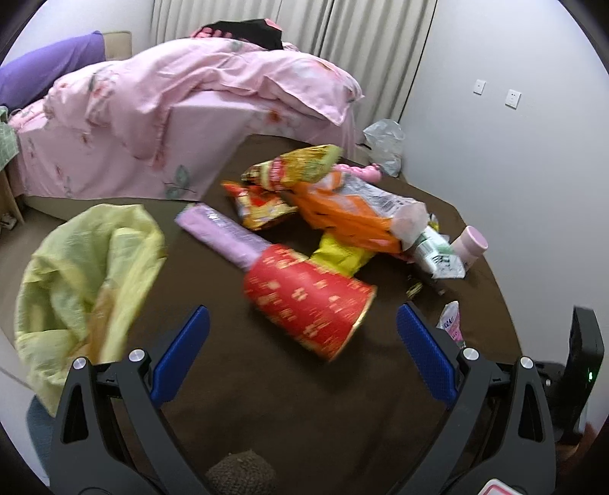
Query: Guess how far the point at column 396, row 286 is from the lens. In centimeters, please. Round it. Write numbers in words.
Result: Twenty-five centimetres
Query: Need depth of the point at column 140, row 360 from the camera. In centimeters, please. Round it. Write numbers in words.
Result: Six centimetres
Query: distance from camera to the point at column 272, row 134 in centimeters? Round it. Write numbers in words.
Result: Forty-four centimetres
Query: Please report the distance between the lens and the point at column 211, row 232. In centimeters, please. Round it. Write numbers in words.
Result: Twenty-one centimetres
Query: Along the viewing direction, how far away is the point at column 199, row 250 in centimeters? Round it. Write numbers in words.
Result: Twenty-one centimetres
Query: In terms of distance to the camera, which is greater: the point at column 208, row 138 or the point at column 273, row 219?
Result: The point at column 208, row 138
